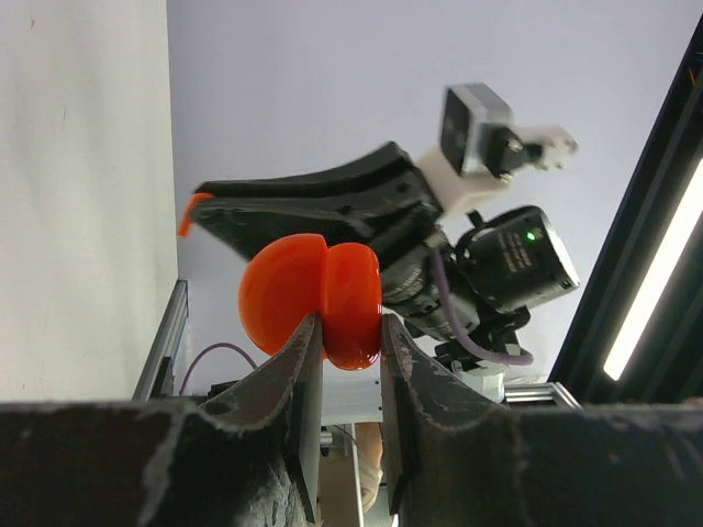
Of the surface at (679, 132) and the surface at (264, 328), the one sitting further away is the surface at (679, 132).
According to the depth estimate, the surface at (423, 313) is two hundred ninety-two millimetres from the camera.
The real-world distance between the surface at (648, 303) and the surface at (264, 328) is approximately two thousand four hundred fifteen millimetres.
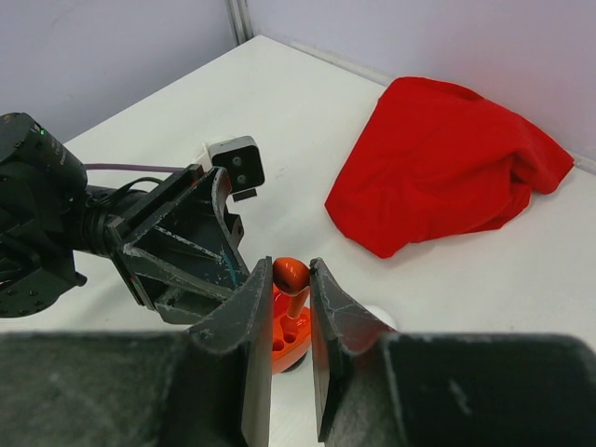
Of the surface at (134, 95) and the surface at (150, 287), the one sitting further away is the surface at (134, 95).
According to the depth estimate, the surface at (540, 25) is three hundred eighty-seven millimetres from the camera.
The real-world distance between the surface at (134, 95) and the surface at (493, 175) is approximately six hundred thirty-one millimetres.
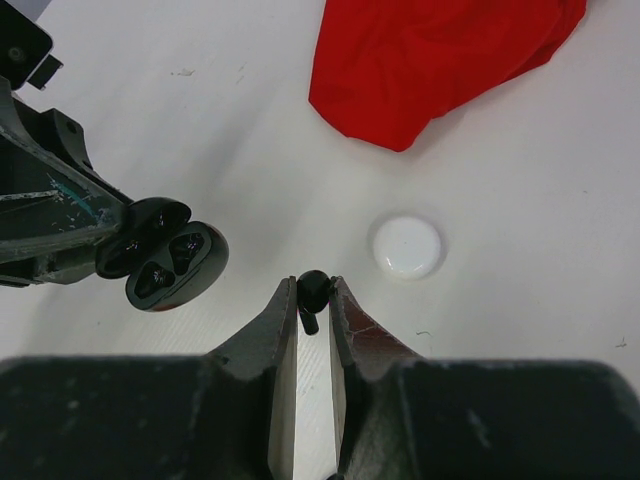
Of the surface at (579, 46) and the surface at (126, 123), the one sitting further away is the surface at (126, 123).
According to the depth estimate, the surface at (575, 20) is three hundred three millimetres from the camera.
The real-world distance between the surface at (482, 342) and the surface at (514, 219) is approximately ninety-four millimetres.
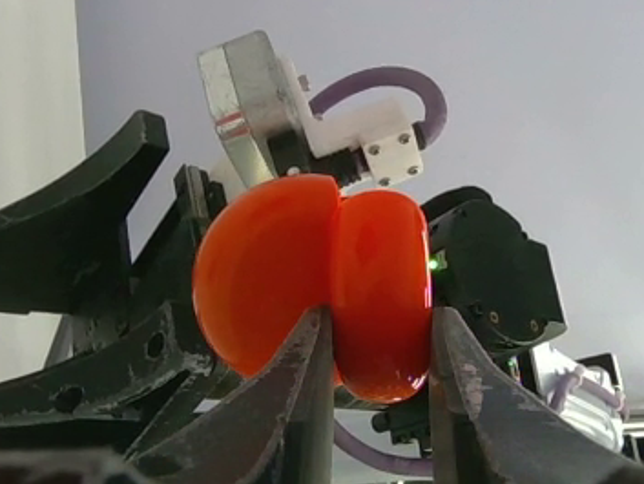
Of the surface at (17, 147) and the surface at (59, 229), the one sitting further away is the surface at (17, 147).
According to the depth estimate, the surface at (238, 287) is one hundred forty-seven millimetres from the camera.
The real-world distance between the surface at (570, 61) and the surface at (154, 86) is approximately four hundred fifty-seven millimetres.
